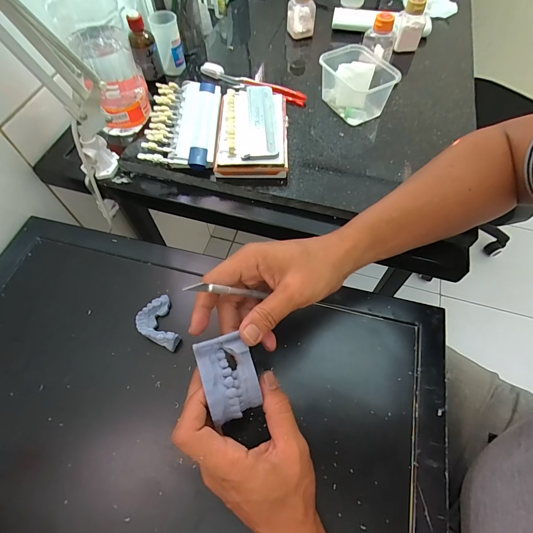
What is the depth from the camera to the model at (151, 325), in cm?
38.5
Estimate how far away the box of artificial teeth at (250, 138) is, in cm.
44.2
